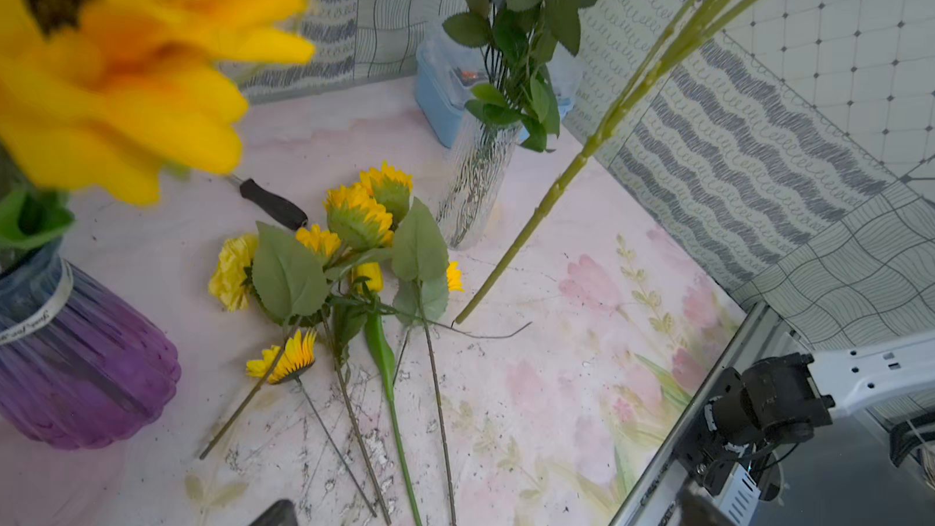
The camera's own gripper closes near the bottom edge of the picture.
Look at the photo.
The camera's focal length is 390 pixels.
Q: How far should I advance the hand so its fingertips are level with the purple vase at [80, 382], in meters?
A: around 0.150 meters
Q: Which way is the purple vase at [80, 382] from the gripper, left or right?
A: left
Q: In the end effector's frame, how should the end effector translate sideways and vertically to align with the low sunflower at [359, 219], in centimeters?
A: 14.0 centimeters to the left; 3.1 centimeters down
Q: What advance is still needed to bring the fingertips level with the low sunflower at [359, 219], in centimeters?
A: around 35.2 centimeters
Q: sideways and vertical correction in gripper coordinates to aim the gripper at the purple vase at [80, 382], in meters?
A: 0.277 meters to the left; 0.079 meters down
